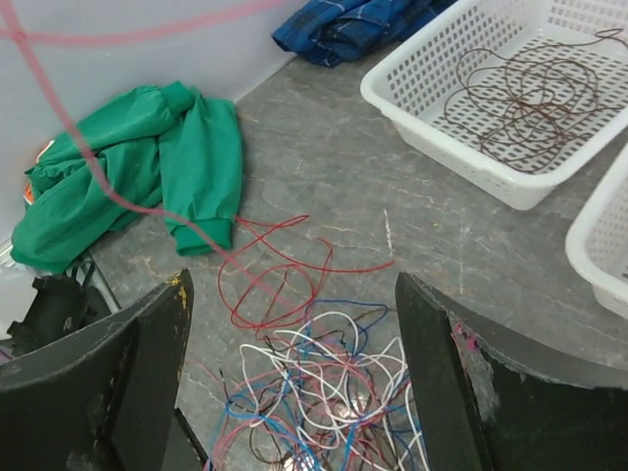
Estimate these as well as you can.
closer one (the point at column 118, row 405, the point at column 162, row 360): The point at column 118, row 405.
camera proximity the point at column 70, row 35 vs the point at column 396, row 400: The point at column 396, row 400.
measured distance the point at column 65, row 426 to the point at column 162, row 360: 4.7 cm.
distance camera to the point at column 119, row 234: 66.1 cm.
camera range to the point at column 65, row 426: 6.8 cm.
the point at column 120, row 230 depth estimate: 66.6 cm.
